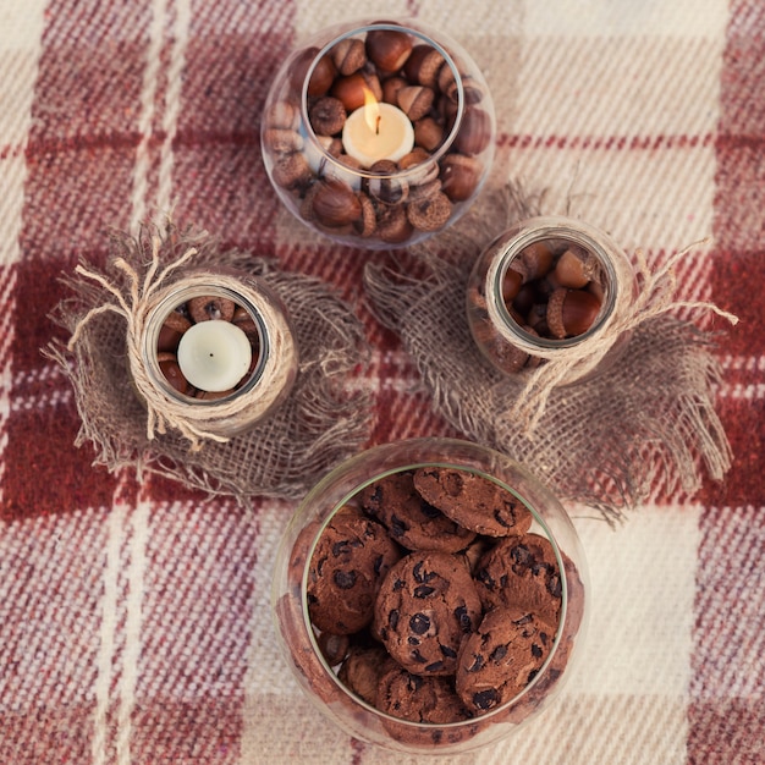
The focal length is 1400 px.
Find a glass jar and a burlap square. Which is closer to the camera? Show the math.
Glass jar: at (345, 647), depth ≈ 71.8 cm
Burlap square: at (570, 418), depth ≈ 79.3 cm
Depths: 71.8 < 79.3
Closer: glass jar
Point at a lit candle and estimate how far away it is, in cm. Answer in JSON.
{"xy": [378, 132], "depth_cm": 73.7}
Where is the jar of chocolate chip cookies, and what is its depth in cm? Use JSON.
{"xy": [430, 595], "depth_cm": 68.1}
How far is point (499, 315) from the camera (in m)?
0.718
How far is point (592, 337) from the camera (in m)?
0.709
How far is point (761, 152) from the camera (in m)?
0.824
